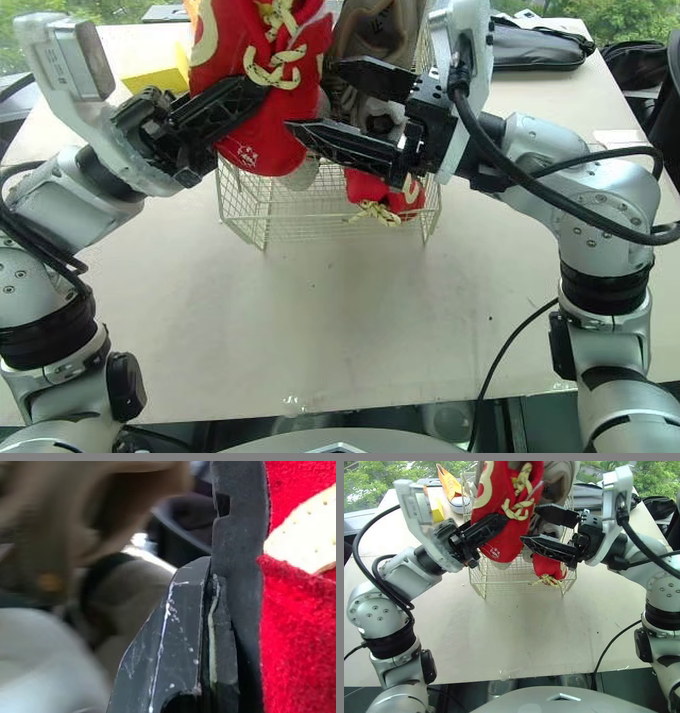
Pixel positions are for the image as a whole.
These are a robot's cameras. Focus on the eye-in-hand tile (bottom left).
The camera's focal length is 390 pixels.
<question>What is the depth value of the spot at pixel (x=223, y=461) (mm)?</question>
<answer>76 mm</answer>
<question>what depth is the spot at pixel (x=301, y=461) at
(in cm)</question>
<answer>6.1 cm</answer>
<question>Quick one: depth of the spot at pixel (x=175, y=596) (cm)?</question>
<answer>7.5 cm</answer>
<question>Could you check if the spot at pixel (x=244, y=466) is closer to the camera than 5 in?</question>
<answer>yep</answer>
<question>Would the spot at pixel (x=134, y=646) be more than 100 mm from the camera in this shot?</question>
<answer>nope</answer>
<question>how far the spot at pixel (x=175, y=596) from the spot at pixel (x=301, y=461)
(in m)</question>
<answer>0.034 m</answer>
